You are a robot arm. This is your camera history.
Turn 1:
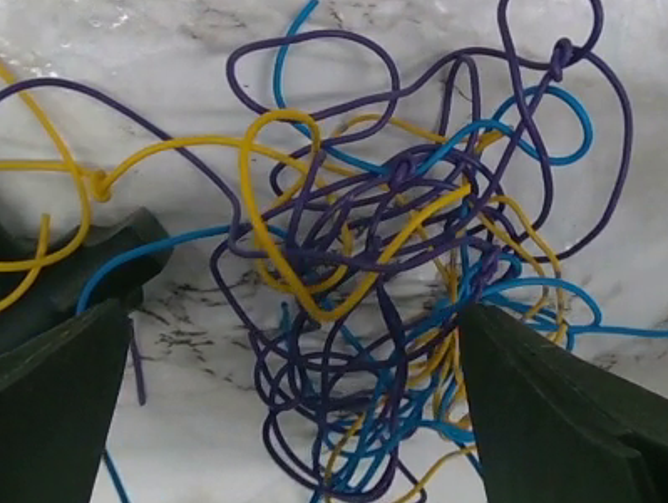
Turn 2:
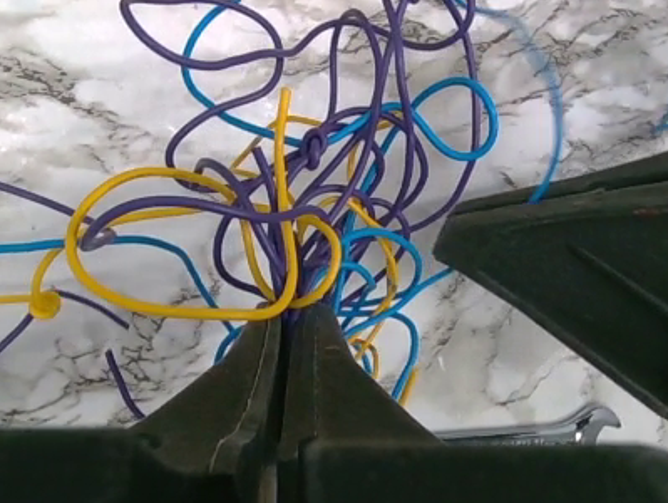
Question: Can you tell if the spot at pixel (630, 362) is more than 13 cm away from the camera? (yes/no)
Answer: Yes

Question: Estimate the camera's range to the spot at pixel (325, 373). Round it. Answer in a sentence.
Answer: From where the picture was taken, the spot at pixel (325, 373) is about 10 cm away.

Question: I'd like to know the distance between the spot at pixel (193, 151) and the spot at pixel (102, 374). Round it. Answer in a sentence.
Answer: The distance of the spot at pixel (193, 151) from the spot at pixel (102, 374) is about 8 cm.

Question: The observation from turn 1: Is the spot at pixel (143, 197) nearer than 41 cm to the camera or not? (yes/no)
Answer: Yes

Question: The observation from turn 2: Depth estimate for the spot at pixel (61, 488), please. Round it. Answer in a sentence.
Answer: The camera sees the spot at pixel (61, 488) at a depth of 3 cm.

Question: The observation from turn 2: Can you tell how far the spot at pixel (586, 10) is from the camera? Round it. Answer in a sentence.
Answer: The depth at the spot at pixel (586, 10) is 29 cm.

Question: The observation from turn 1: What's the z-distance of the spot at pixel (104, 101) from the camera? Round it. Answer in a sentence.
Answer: The spot at pixel (104, 101) is at a depth of 16 cm.

